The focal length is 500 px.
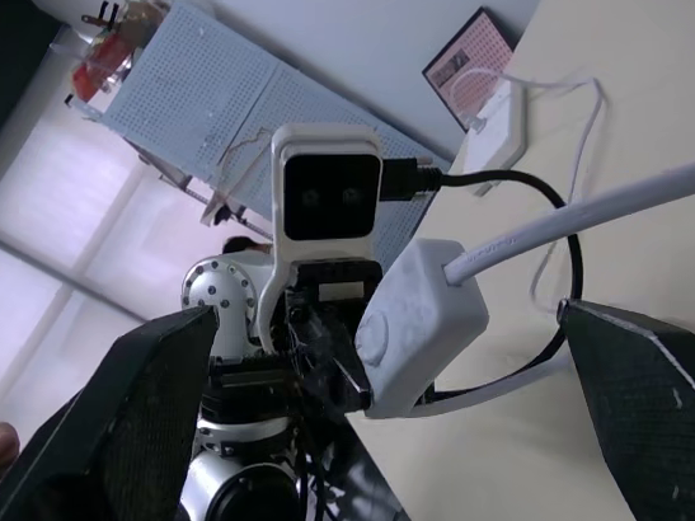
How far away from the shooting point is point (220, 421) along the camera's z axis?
294 mm

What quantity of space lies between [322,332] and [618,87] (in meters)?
0.407

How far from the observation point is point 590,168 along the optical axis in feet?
1.399

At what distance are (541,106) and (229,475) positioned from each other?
53.2 cm

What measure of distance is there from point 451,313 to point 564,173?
41.0cm

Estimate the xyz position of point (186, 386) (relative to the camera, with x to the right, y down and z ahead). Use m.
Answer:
(-0.027, 0.022, 0.084)

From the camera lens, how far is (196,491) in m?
0.287

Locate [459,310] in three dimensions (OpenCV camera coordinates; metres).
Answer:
(0.024, 0.011, 0.107)

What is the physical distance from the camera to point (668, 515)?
70 mm

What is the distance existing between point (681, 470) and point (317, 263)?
0.177 metres

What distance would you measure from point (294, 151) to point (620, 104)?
35.3cm

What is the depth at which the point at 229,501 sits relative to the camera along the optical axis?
0.274 m

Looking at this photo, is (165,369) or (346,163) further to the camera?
(346,163)

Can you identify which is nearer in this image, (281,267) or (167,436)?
(167,436)

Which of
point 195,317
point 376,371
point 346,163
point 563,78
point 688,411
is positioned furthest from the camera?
point 563,78

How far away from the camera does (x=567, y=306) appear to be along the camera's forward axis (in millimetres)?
100

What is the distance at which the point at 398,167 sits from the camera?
0.231 m

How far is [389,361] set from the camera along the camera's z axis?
125 millimetres

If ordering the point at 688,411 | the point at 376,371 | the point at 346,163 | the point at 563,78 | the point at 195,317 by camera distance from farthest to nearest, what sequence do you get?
the point at 563,78 → the point at 346,163 → the point at 376,371 → the point at 195,317 → the point at 688,411

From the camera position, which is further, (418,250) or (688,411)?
(418,250)

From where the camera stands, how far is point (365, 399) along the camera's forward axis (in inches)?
5.38

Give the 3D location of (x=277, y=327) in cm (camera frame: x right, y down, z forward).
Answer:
(-3.4, 3.3, 24.6)

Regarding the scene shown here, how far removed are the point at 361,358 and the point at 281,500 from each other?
7.47 inches
